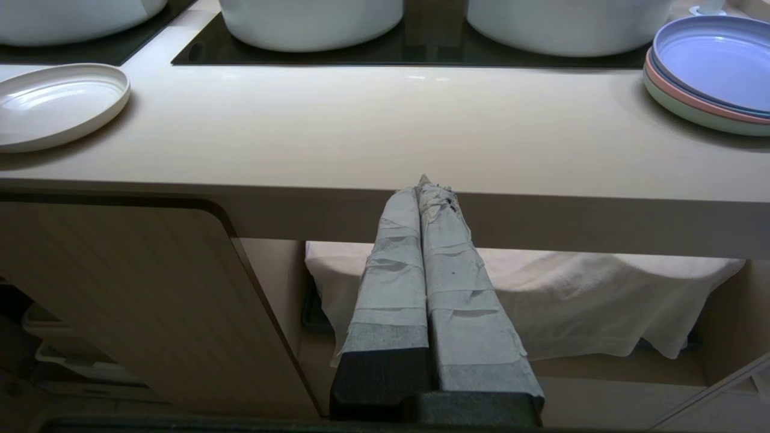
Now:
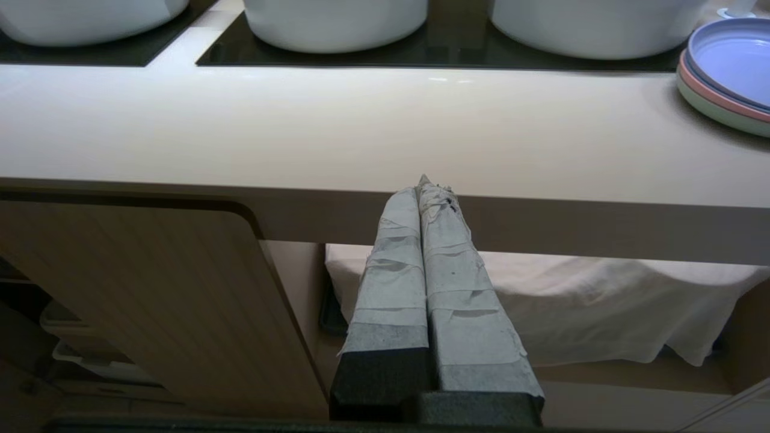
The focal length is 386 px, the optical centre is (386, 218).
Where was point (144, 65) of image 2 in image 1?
[120, 64]
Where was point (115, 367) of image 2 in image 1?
[99, 367]
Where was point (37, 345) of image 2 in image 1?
[20, 347]
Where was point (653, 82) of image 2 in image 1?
[621, 79]
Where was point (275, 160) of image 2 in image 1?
[246, 158]
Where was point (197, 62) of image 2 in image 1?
[173, 61]
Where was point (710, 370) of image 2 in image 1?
[685, 362]
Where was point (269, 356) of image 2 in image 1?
[251, 354]
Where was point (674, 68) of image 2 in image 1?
[641, 66]
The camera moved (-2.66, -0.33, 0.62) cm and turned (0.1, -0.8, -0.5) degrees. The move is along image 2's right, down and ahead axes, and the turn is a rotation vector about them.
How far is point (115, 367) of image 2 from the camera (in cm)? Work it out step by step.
Same point in image 1: (99, 367)
Lens distortion: small
Corrected for the turn = (99, 367) rotated by (-0.1, 0.8, 0.5) degrees = (106, 364)
Disparity in x = 106 - 115 = -9 px, too small to triangulate
Depth by eye ≈ 95.4 cm
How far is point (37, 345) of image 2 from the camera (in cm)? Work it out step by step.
Same point in image 1: (20, 347)
Lens distortion: small
Corrected for the turn = (20, 347) rotated by (-0.1, 0.8, 0.5) degrees = (29, 343)
Disparity in x = 29 - 37 = -8 px, too small to triangulate
Depth by eye ≈ 101.6 cm
